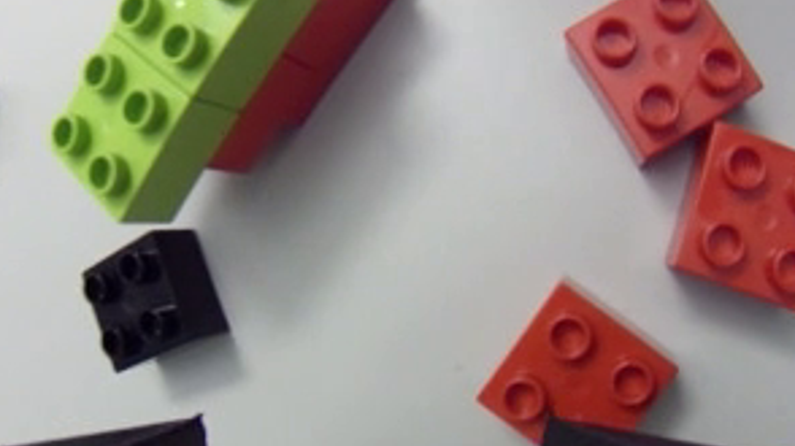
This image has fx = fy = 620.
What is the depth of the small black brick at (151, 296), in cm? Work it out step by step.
Real size ≈ 2.9 cm
Opposite edges: (132, 244), (170, 349)
Apparent size = √((170 − 132)² + (349 − 244)²) = 112 px
Depth = focal length × real size ÷ apparent size = 620 × 2.9 ÷ 112 = 16.1 cm
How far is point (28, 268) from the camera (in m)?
0.20
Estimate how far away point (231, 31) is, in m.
0.11
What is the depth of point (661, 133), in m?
0.11
